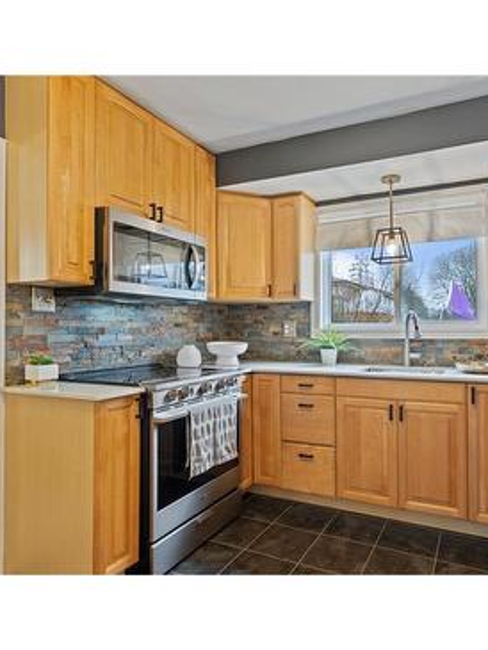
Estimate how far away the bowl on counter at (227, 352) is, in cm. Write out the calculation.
Edges: (205, 347), (248, 347)
Physical size ≈ 30.3 cm
Size in pixels = 248 - 205 = 43 px
Focal length ≈ 390 px
Depth = focal length * physical size / size in pixels = 390 * 30.3 / 43 = 274.8 cm
